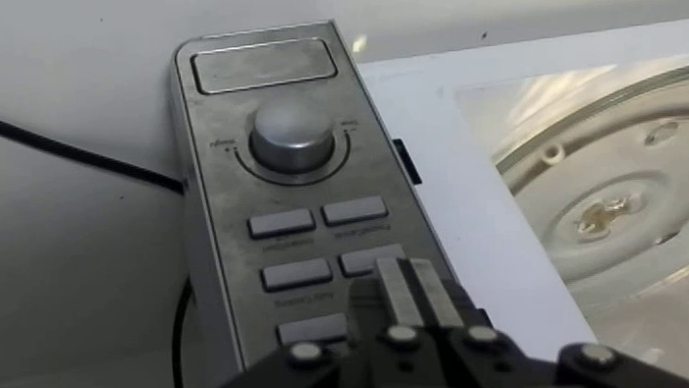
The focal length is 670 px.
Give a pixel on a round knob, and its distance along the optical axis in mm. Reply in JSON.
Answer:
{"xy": [291, 136], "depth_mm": 250}

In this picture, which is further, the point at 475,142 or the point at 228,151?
the point at 475,142

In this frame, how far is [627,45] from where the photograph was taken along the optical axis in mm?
373

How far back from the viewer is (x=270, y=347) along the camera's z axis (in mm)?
204

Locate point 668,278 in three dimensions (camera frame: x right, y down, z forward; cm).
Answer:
(25.5, 6.8, 56.3)

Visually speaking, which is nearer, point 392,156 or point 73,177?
point 392,156

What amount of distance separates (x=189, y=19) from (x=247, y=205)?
4.49 inches

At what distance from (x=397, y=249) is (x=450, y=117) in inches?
4.37

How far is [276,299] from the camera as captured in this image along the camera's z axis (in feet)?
0.710

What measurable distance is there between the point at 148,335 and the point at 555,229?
11.96 inches

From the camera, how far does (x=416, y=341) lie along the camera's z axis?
12.5 centimetres

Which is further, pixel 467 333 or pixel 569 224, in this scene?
pixel 569 224

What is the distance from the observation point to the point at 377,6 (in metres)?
0.338

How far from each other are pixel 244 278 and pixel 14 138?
0.177 meters

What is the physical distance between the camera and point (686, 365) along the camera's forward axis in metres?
0.559

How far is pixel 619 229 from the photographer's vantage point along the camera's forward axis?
0.487m

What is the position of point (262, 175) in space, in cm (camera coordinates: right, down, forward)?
(-3.1, -0.7, 25.1)

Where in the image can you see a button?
(368, 256)

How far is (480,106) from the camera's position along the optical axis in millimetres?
351
